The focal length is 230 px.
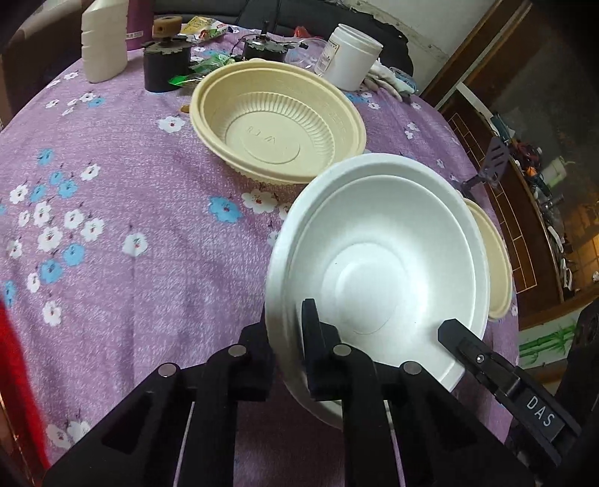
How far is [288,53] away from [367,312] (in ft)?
1.06

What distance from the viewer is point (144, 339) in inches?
4.39

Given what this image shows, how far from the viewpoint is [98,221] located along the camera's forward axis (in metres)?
0.12

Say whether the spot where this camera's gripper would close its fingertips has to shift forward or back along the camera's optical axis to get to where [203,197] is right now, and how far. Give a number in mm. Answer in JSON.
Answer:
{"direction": "forward", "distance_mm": 28}

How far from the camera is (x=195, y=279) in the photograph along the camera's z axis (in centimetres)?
13.7

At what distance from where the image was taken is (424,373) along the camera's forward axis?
6.1cm

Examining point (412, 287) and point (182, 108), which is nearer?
point (412, 287)

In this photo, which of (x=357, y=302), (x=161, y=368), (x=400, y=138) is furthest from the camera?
(x=400, y=138)

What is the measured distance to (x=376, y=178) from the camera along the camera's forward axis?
12.5 cm

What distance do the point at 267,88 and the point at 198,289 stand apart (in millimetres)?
199

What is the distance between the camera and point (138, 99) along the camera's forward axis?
0.18 metres

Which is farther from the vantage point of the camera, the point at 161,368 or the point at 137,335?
the point at 137,335

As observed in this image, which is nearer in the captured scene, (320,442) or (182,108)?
(320,442)

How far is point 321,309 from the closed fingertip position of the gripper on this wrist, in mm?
23

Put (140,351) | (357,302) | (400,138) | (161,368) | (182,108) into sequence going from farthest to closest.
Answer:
1. (400,138)
2. (182,108)
3. (357,302)
4. (140,351)
5. (161,368)

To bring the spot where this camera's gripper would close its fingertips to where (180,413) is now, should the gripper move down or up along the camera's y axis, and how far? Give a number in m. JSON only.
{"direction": "down", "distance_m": 0.021}

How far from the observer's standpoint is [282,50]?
218 mm

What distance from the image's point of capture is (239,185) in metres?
0.18

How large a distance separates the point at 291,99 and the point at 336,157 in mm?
85

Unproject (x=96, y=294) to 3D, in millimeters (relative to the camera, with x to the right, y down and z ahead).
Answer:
(-124, 32, 109)

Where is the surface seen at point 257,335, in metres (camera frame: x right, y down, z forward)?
(-0.012, 0.036, 0.088)

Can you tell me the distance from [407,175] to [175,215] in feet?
0.51

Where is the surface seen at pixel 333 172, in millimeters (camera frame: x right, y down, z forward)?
(21, -35, 105)

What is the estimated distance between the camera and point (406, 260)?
154mm

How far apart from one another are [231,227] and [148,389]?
12.0cm

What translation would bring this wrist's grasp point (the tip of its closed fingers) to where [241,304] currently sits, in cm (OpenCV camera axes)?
(-3.0, 0.2, 1.0)

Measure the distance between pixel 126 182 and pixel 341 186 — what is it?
6.30 inches
